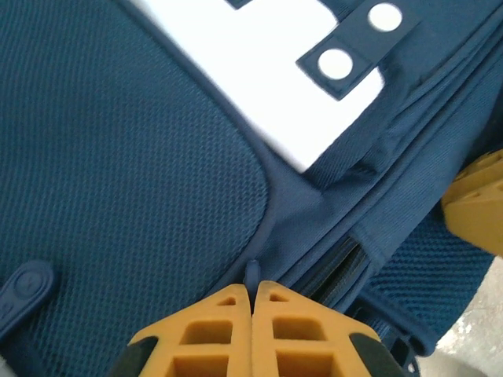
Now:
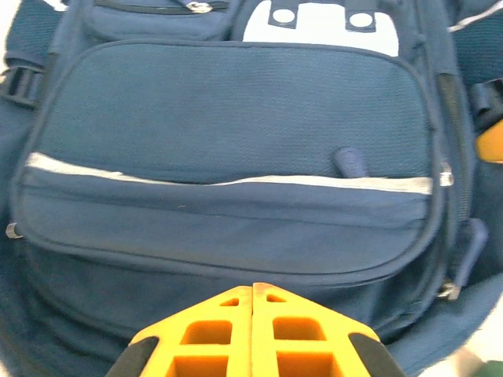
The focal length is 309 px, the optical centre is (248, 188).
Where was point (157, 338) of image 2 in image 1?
on the gripper
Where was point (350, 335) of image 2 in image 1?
on the gripper
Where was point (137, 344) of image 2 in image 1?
on the gripper
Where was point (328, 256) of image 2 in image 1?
hidden
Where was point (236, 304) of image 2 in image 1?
on the gripper
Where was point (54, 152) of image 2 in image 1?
out of view
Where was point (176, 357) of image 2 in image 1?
on the gripper
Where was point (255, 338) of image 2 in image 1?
on the gripper
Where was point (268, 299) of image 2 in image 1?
on the gripper
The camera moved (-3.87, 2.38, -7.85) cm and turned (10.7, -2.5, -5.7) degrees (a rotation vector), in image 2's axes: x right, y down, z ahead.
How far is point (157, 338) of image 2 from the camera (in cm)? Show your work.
In image 1: it moves with the camera, so can't triangulate
Depth by eye ~ 6.3 cm
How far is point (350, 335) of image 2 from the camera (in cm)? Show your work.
In image 1: it moves with the camera, so can't triangulate
Depth by eye ~ 6.2 cm
